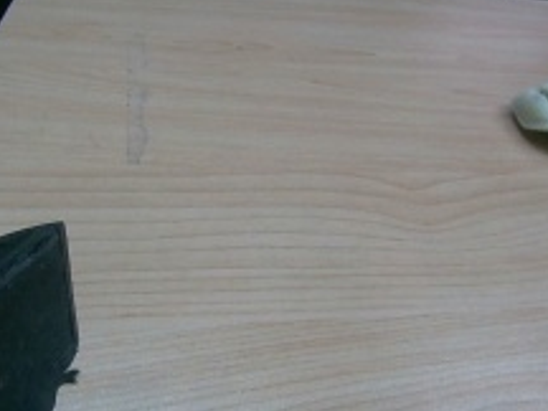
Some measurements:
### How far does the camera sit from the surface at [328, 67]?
Roughly 34.8 centimeters.

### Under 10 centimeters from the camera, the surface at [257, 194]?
no

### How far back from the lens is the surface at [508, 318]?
The depth is 18.5 centimeters.

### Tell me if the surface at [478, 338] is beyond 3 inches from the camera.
yes

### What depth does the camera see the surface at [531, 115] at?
I'd estimate 29.6 centimeters.

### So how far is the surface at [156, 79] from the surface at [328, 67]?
It's about 11.0 centimeters.

